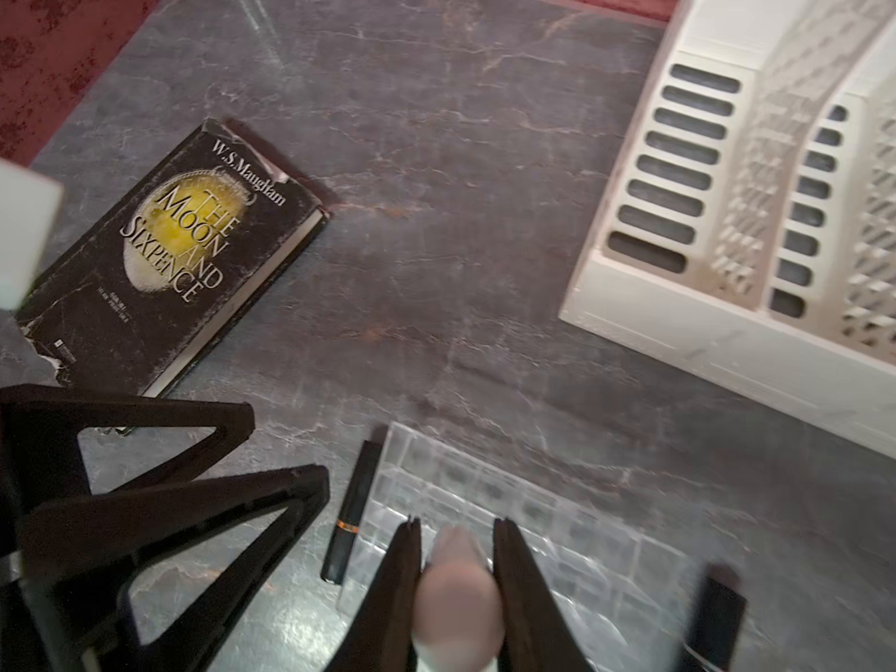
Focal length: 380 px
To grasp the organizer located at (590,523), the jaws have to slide right.
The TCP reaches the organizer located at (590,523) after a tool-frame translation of 86 mm to the right, 120 mm down and 99 mm forward.
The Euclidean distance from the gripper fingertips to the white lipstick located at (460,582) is 24 mm.
